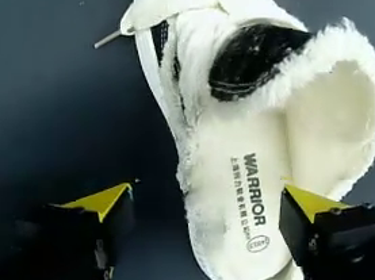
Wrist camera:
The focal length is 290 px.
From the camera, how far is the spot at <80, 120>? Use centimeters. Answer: 18.4cm
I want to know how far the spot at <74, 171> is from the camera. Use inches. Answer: 7.3in
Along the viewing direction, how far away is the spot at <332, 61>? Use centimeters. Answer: 6.4cm
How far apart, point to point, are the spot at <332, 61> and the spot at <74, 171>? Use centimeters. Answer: 17.1cm
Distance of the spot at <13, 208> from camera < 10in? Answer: yes
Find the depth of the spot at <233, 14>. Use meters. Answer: 0.119m
